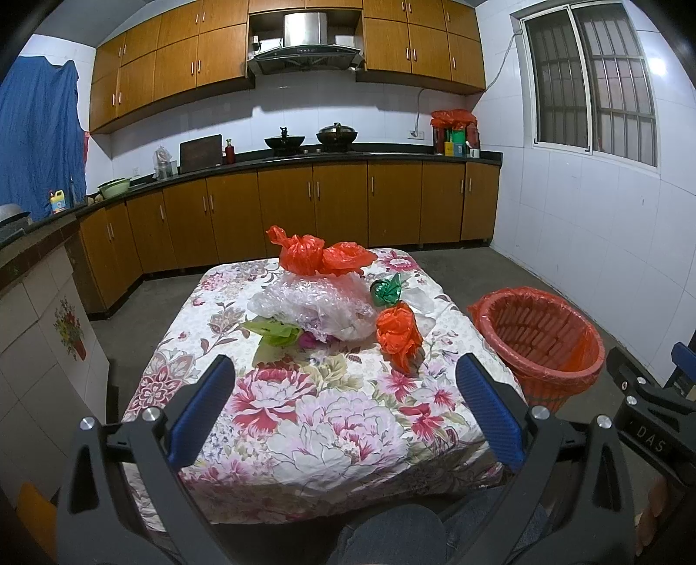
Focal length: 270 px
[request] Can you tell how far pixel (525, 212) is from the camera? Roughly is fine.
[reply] Estimated at 1.68 metres.
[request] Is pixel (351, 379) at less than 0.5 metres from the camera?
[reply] yes
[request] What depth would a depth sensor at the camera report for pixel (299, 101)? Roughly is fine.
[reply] Roughly 1.90 metres from the viewpoint.
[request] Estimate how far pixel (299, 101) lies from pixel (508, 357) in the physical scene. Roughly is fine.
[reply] About 2.39 metres.
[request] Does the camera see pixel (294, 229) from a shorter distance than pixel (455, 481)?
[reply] no
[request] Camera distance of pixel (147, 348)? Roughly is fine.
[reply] Approximately 1.10 metres.
